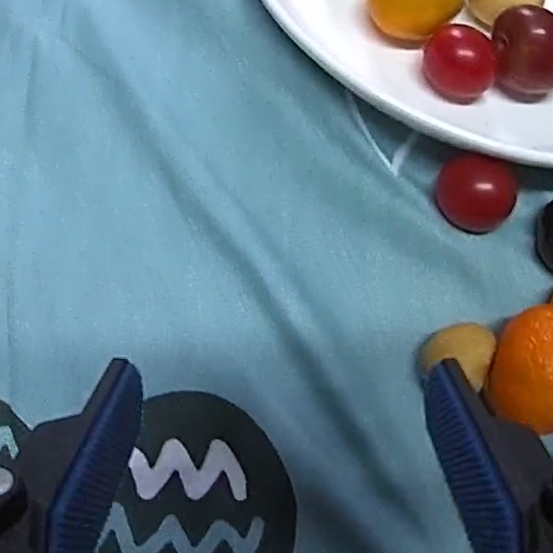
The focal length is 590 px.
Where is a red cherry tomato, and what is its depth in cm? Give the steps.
Position in the image: (475, 190)
Edge pixels: (465, 231), (485, 156)
Size in the image = sqrt((485 - 465)^2 + (231 - 156)^2) = 78 px
Real size: about 2.9 cm
Distance from the camera = focal length * real size / size in the image = 590 * 2.9 / 78 = 21.9 cm
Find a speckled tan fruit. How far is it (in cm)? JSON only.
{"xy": [465, 342], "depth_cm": 18.8}
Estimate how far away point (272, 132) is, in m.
0.24
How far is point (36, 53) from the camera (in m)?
0.25
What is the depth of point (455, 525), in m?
0.18
